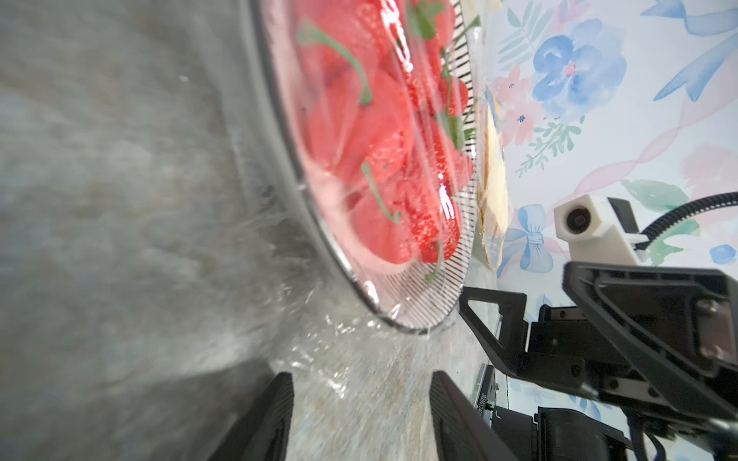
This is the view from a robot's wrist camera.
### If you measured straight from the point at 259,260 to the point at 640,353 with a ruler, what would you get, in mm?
From the point at 259,260 to the point at 640,353 it is 169 mm.

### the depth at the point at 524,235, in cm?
The point at 524,235 sits 56.9 cm from the camera.

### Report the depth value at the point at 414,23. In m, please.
The camera is separated from the point at 414,23 by 0.098 m.

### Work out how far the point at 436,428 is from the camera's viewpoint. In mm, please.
From the viewpoint of this photo, the point at 436,428 is 89 mm away.

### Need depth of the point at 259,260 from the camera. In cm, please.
From the viewpoint of this photo, the point at 259,260 is 9.1 cm away.

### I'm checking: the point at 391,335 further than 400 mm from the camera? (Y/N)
N.

